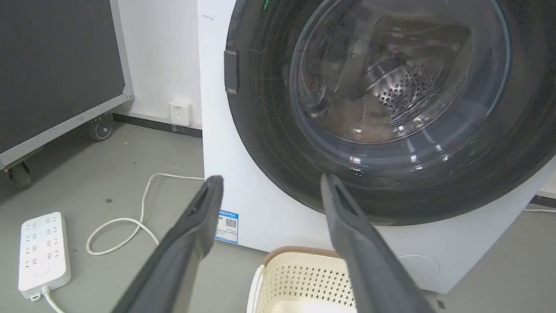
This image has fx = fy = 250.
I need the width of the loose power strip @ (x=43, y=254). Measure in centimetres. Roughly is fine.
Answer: 11 centimetres
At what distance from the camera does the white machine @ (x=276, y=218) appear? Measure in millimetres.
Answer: 566 millimetres
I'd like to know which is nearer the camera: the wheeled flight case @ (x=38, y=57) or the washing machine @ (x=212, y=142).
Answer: the washing machine
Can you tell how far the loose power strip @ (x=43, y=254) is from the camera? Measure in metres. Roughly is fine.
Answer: 0.58 metres
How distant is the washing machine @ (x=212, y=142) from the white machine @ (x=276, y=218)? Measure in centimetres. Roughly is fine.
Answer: 22 centimetres
